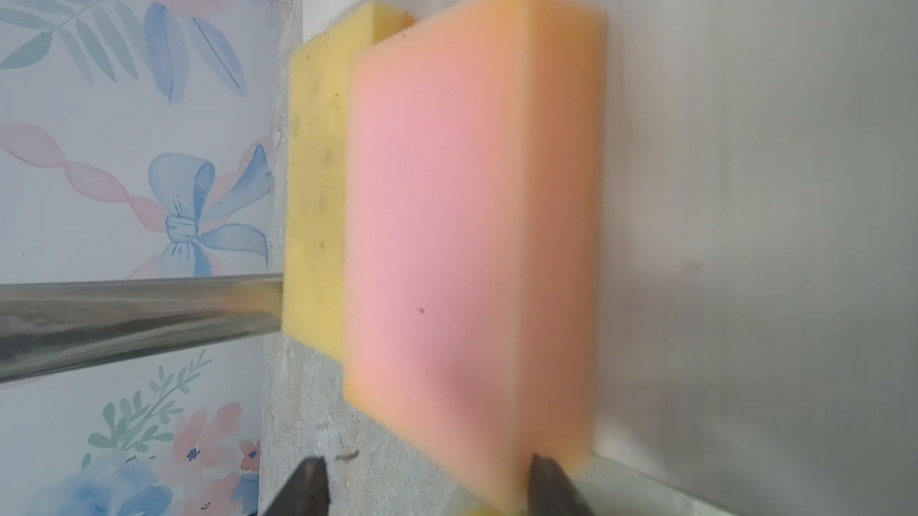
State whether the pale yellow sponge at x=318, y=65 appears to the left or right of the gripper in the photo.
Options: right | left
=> left
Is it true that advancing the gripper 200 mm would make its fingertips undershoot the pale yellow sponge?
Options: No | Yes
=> No
